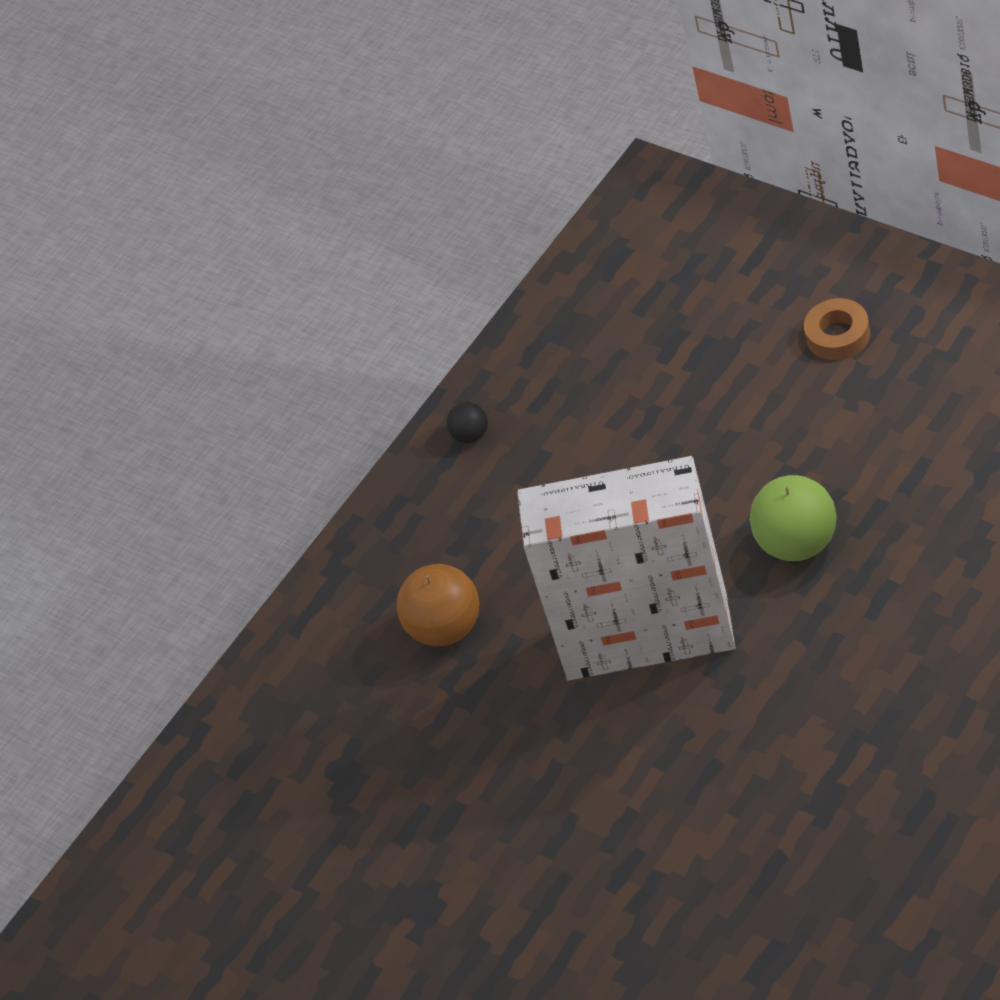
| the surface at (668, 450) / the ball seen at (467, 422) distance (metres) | 0.2 |
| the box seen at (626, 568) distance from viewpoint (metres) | 2.7 |
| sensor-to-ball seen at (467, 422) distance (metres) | 3.0 |
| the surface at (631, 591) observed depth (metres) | 2.7 |
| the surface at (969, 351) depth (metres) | 2.9 |
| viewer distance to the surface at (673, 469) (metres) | 2.6 |
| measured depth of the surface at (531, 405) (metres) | 3.0 |
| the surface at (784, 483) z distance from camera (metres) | 2.8 |
